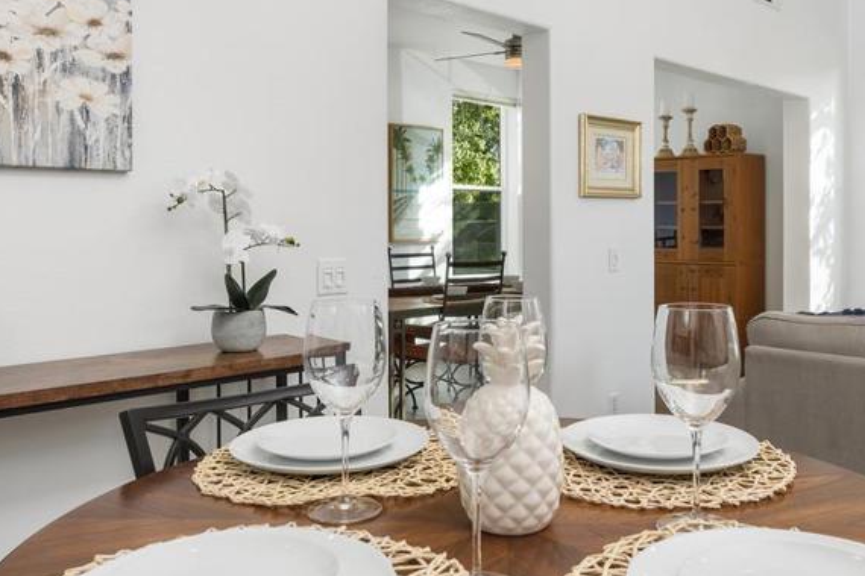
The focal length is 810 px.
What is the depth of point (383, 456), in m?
1.229
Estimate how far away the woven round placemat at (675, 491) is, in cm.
113.1
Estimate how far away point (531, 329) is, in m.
1.136
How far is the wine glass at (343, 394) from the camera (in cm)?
102.9
